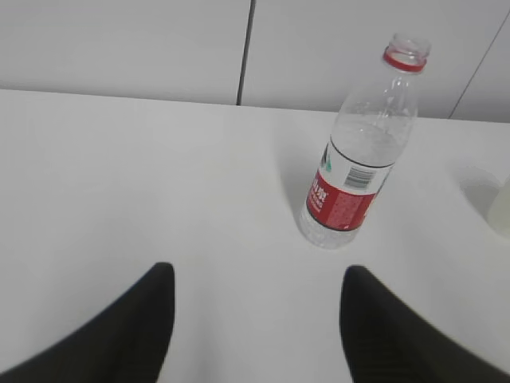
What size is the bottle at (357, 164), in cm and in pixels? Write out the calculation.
True span ≈ 21.3 cm
Opposite edges: (326, 247), (407, 36)
Span in pixels = sqrt((407 - 326)^2 + (247 - 36)^2) = 226 px
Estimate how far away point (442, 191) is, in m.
0.512
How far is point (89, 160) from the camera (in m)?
0.452
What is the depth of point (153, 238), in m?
0.384
